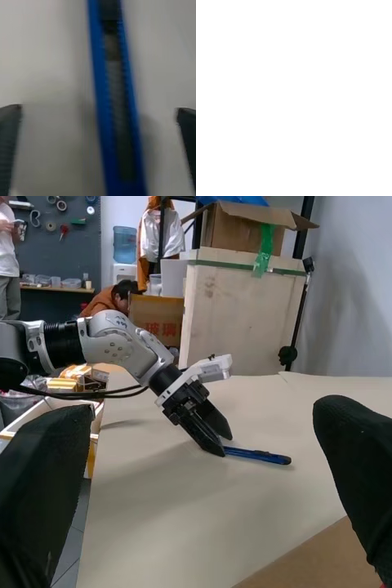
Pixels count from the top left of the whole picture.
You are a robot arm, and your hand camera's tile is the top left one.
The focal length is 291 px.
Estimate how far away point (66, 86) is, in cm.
11.8
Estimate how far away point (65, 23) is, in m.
0.13
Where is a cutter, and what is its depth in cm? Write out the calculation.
Position in the image: (112, 79)
Edges: (94, 79), (131, 74)
Apparent span = sqrt((131 - 94)**2 + (79 - 74)**2) = 37 px
Real span ~ 1.5 cm
Distance from the camera = focal length * real span / apparent span = 291 * 1.5 / 37 = 11.8 cm
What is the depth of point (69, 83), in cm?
11.8
